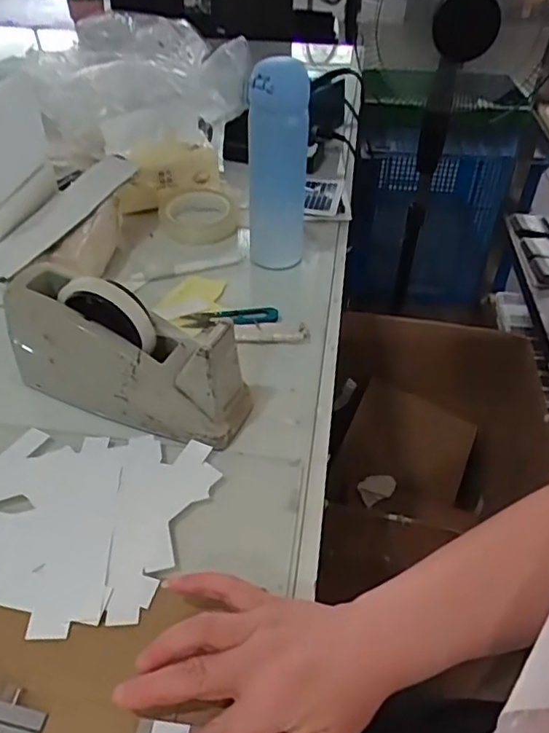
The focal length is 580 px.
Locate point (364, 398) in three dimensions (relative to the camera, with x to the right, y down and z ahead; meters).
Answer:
(0.172, 0.061, 1.108)

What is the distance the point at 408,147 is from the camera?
1.676 m

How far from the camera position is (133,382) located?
0.486 metres

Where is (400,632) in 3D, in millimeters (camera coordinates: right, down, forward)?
(76, 161, 351)

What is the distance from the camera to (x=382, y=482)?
3.646ft

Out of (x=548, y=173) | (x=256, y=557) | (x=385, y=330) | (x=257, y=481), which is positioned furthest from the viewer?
(x=548, y=173)

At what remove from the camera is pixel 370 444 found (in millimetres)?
1131

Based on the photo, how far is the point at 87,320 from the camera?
1.592 ft

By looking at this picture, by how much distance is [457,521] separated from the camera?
1099 mm

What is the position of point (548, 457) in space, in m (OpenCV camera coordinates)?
(0.530, 0.175, 1.122)

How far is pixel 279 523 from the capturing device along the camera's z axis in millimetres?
448

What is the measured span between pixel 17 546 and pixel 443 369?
0.831 meters

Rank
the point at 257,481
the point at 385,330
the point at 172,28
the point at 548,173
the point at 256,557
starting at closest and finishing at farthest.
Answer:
the point at 256,557
the point at 257,481
the point at 385,330
the point at 172,28
the point at 548,173

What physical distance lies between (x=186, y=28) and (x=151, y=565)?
1260 mm

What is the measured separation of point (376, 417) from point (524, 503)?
705 millimetres

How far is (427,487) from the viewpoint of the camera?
114.0cm

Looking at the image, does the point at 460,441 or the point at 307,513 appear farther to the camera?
the point at 460,441

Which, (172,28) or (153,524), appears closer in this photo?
(153,524)

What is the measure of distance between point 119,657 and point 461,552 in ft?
0.767

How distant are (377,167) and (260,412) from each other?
1271 millimetres

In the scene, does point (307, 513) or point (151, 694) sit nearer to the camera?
point (151, 694)

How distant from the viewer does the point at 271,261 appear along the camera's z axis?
70.8 centimetres

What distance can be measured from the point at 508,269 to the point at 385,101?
2.277 ft
